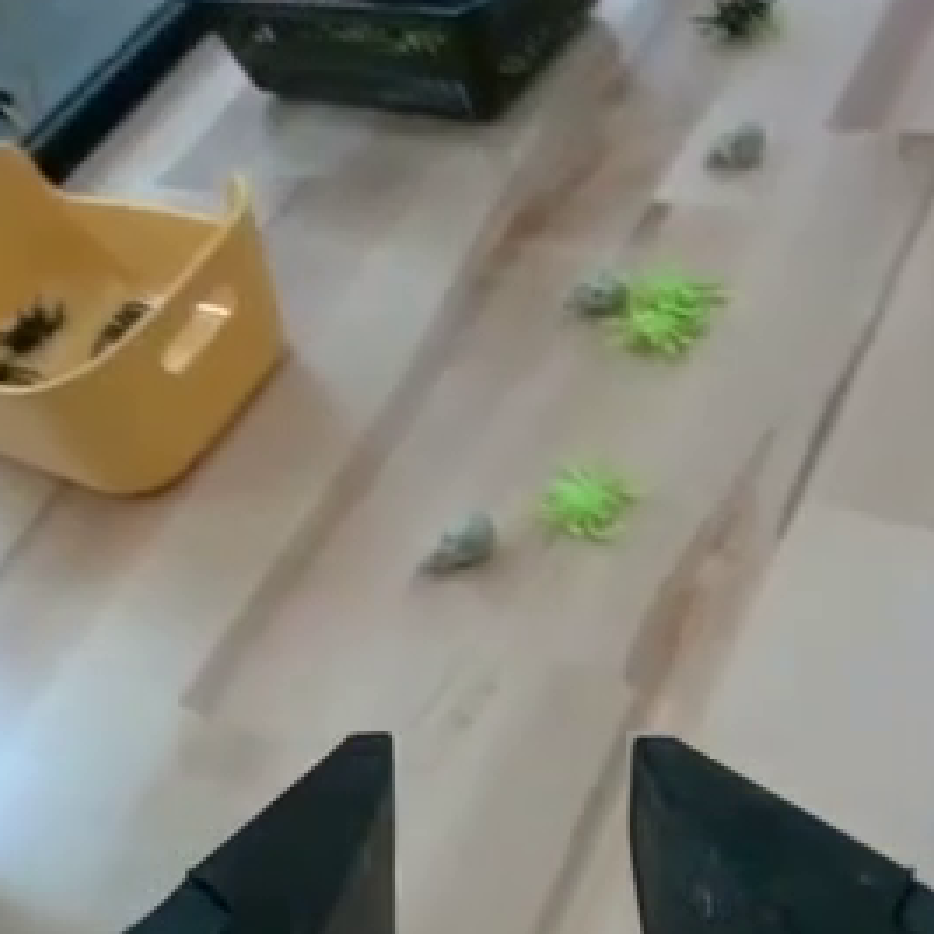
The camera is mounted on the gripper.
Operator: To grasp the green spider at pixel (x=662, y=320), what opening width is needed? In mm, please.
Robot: 27 mm
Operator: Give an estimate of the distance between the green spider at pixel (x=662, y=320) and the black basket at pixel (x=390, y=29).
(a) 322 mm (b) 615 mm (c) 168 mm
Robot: c
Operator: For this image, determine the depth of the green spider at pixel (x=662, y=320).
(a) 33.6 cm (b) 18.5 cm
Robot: a
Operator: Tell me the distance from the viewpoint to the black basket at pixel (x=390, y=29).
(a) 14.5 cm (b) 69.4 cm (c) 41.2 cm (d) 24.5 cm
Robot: c
